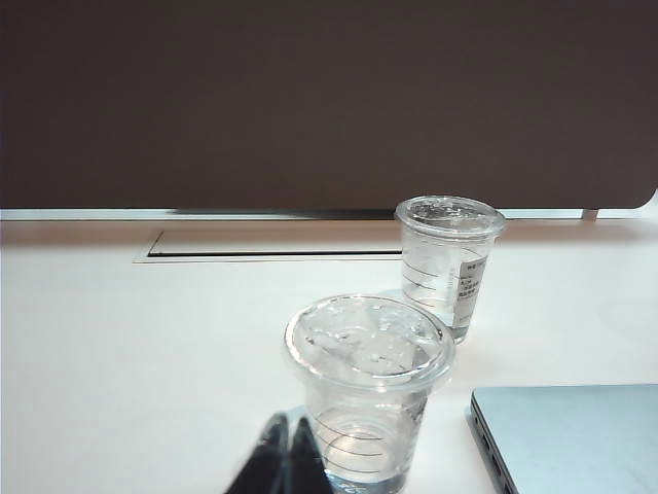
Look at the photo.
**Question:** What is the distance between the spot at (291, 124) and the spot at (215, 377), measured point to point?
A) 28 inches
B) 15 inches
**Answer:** B

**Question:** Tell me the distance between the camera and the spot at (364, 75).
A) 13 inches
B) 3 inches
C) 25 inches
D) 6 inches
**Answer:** C

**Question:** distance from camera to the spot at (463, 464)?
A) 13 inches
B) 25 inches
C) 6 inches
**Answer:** A

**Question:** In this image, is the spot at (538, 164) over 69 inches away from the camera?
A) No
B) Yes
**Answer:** A

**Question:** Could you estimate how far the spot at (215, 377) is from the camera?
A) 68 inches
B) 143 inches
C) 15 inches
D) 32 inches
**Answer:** C

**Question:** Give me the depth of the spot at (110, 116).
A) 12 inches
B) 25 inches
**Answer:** B

